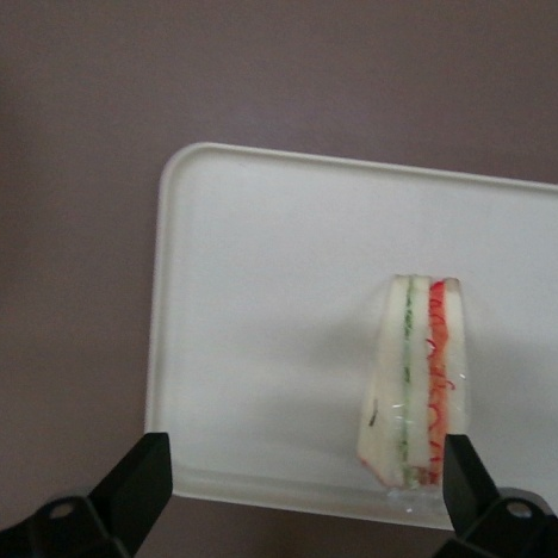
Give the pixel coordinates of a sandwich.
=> x=420, y=370
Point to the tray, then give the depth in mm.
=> x=271, y=298, 345 mm
